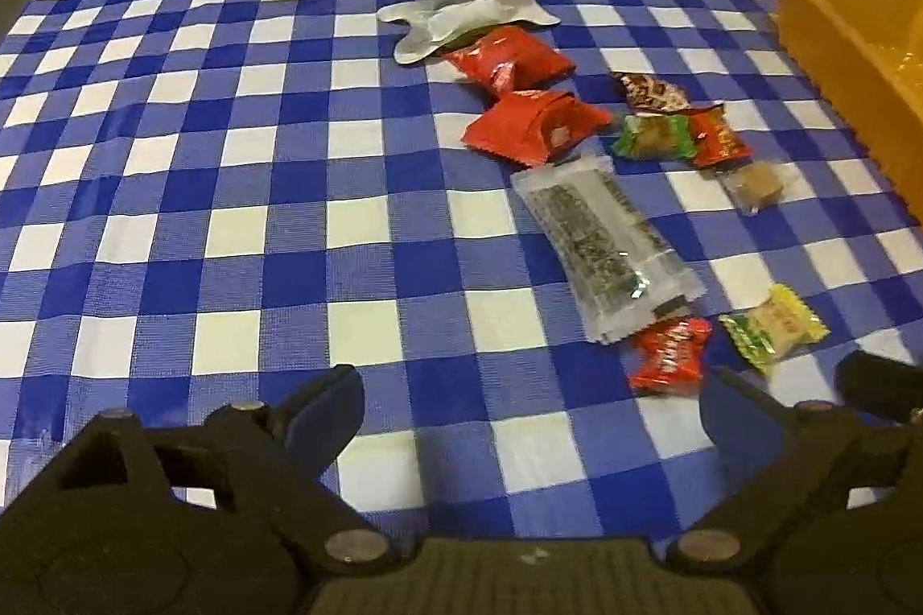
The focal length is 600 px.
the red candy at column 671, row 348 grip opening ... 2.4 centimetres.
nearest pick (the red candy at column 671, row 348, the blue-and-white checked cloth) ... The red candy.
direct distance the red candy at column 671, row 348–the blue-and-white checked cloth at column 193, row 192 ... 22.1 centimetres.
